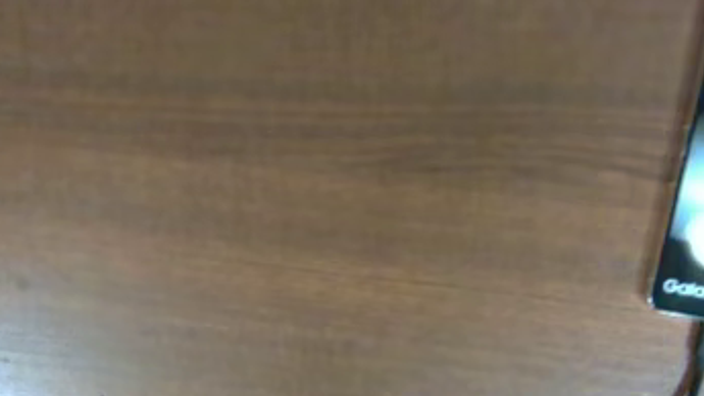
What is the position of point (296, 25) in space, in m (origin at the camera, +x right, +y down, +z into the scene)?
(-0.032, -0.095, 0.371)

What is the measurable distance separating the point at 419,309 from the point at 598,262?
9.9 cm

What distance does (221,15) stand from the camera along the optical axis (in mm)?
372

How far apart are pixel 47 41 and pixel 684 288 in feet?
1.240

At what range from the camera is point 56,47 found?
374 mm

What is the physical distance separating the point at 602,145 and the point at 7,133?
33.7cm

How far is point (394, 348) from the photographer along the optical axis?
37.7 cm

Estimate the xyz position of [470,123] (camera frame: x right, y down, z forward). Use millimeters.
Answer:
(62, -39, 371)

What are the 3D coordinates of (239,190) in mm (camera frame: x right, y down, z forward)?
(-65, -4, 375)

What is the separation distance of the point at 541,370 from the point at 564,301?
0.041m

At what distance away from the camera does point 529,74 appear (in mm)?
370

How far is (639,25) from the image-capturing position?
368mm

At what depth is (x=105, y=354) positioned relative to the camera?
38.1 cm

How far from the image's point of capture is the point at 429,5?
369 mm

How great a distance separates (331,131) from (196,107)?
7.8 cm

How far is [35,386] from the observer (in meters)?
0.383

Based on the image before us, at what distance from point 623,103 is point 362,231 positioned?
0.152 meters

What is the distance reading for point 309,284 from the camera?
14.83 inches
